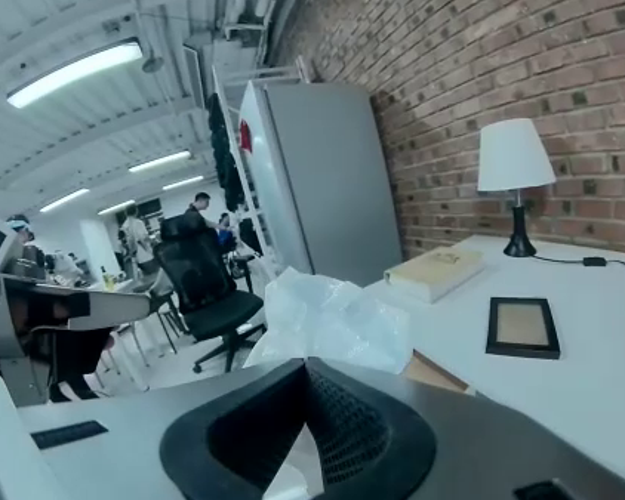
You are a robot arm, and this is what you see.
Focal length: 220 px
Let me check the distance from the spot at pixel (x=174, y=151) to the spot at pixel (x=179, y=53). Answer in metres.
2.31

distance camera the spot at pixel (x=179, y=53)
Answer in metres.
1.65

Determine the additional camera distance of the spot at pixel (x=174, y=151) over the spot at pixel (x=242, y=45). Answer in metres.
2.07

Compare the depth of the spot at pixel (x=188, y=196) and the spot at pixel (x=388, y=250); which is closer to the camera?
spot at pixel (x=388, y=250)

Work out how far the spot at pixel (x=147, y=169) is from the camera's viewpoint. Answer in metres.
3.57

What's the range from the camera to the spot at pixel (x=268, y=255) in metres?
1.38

